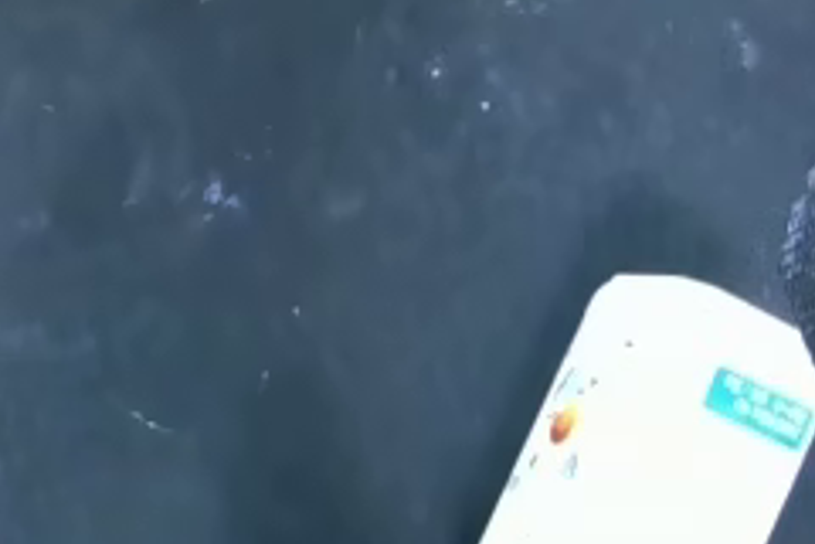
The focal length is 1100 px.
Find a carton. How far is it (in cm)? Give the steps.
Location: (653, 481)
Edges: (534, 426), (769, 532)
Span in pixels = √((769 − 534)² + (532 − 426)²) = 258 px
Real span ≈ 5.1 cm
Depth = focal length × real span ÷ span in pixels = 1100 × 5.1 ÷ 258 = 21.7 cm
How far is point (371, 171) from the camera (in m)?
0.245
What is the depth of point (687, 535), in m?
0.215
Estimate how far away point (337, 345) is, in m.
0.245
